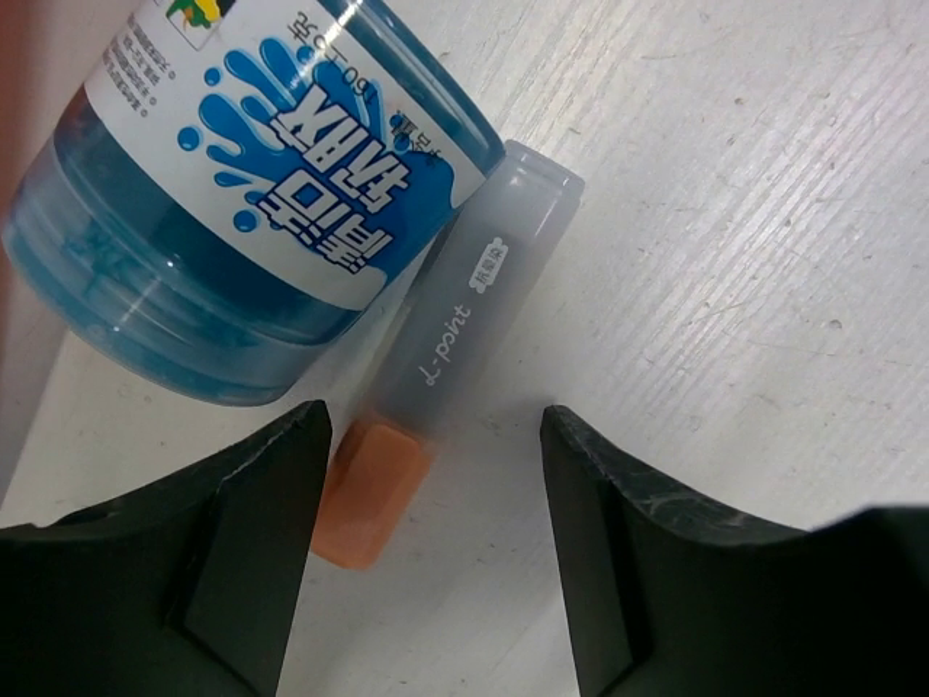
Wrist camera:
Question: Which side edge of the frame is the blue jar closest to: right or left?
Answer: left

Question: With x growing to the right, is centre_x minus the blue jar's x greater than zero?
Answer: yes

